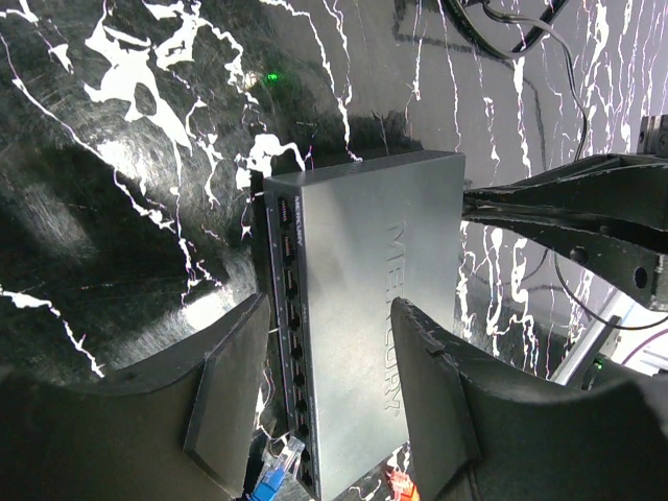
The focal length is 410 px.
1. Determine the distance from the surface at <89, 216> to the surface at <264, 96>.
7.2 cm
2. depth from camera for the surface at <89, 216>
12.2 cm
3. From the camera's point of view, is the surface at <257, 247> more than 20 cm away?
no
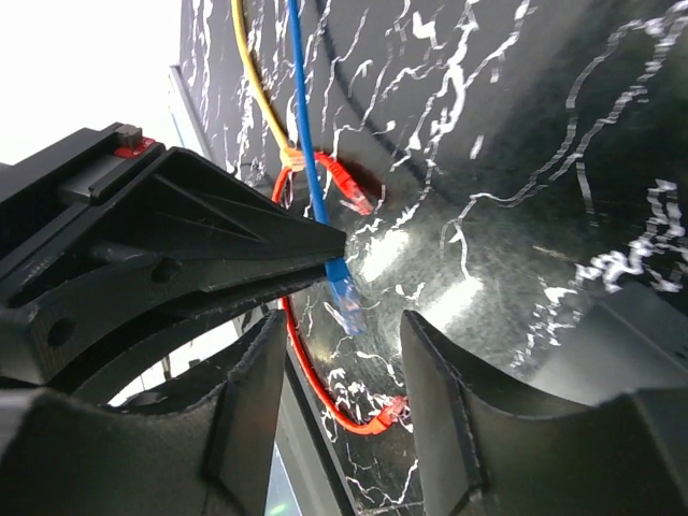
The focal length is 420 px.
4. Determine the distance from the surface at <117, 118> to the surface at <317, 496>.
63.9 cm
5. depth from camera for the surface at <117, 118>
68.1 cm
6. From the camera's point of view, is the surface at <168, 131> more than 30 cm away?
yes
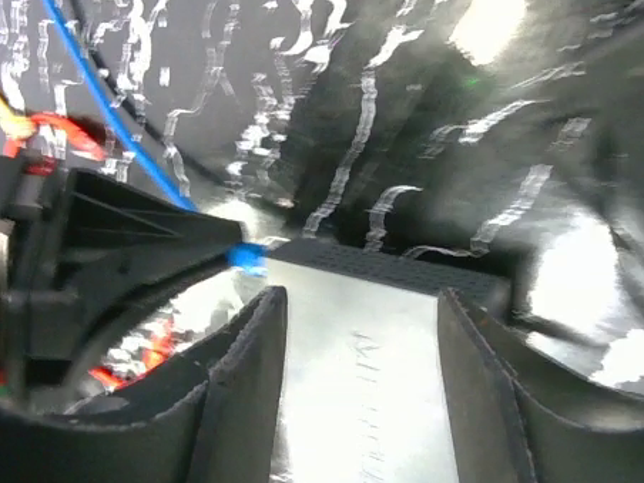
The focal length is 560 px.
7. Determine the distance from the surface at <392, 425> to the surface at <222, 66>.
18.6 cm
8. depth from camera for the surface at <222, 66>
27.7 cm
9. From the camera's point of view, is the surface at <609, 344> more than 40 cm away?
no
